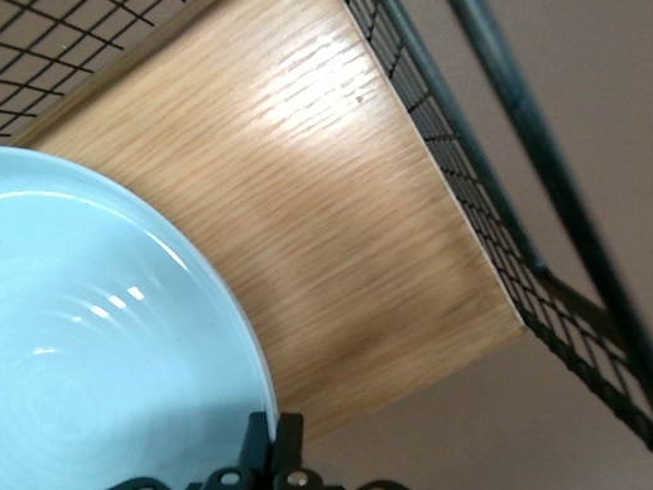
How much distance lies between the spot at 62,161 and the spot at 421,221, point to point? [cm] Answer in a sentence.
The segment joining the spot at 62,161 and the spot at 421,221 has a length of 11.3 centimetres.
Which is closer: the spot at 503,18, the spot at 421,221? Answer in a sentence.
Looking at the spot at 503,18 and the spot at 421,221, what sits nearer the lens is the spot at 421,221.
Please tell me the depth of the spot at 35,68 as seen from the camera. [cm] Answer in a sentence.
The z-distance from the camera to the spot at 35,68 is 32.3 centimetres.
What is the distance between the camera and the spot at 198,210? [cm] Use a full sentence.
The camera's distance to the spot at 198,210 comes out to 16.7 centimetres.
